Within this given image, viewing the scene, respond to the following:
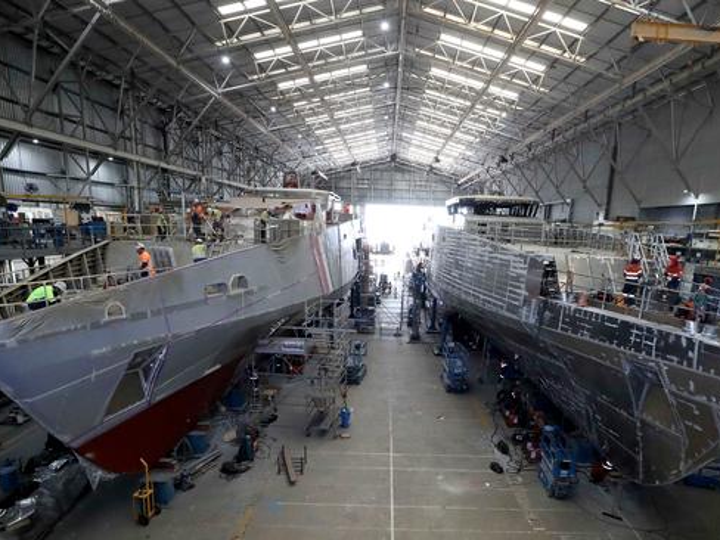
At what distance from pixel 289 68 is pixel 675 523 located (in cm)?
1984

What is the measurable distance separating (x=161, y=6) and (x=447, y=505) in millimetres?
15574

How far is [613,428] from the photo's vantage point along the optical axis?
6.52m

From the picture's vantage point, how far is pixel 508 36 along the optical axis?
13.2 m

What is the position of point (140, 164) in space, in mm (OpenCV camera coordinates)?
(-9847, -4817, 18487)

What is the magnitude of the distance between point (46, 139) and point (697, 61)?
21844 mm

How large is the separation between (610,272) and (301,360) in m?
9.13

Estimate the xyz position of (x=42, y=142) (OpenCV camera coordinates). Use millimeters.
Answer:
(-10690, -4345, 14102)

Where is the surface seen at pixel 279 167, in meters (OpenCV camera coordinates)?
(-7.66, -10.10, 38.60)

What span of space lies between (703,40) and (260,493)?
13.5 metres

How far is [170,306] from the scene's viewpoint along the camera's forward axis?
6831 millimetres

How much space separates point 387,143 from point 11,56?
27999 millimetres

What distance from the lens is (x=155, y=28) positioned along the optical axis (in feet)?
44.9

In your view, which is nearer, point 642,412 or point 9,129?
point 642,412

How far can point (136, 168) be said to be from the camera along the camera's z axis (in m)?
18.1

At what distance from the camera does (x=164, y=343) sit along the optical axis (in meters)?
6.71

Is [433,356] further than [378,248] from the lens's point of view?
No

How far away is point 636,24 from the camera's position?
7.95 meters

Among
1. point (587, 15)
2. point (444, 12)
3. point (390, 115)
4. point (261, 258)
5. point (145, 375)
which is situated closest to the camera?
point (145, 375)

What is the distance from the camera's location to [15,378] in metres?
5.56

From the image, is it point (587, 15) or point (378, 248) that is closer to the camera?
point (587, 15)

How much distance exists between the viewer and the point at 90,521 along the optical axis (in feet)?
23.2

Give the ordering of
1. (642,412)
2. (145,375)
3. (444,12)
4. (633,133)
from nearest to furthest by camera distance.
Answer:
1. (642,412)
2. (145,375)
3. (444,12)
4. (633,133)
